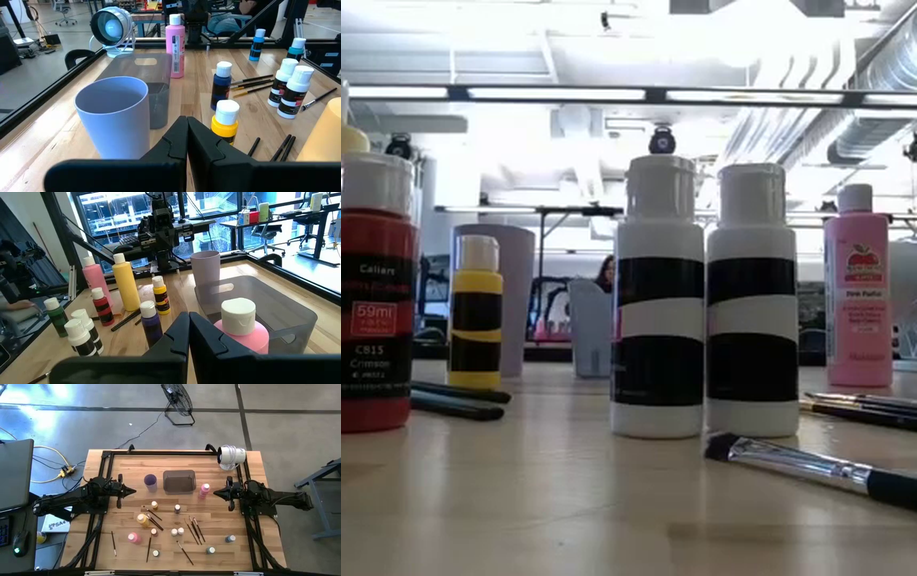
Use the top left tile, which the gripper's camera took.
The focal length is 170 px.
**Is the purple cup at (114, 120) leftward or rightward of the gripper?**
The answer is left.

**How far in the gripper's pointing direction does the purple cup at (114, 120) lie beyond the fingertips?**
Looks like 1.8 in.

